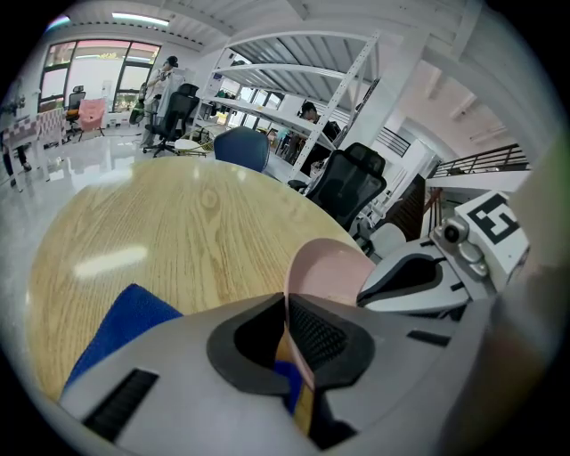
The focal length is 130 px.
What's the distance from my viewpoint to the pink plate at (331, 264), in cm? Approx. 20.1 cm.
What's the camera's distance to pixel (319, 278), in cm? Approx. 17.5 cm.
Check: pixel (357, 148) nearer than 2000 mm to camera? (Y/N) Y.
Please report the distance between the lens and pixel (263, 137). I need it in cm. Approx. 89.6 cm.
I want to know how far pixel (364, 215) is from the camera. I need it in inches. Approx. 101.2 in.
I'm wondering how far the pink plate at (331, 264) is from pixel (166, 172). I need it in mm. Approx. 347 mm.
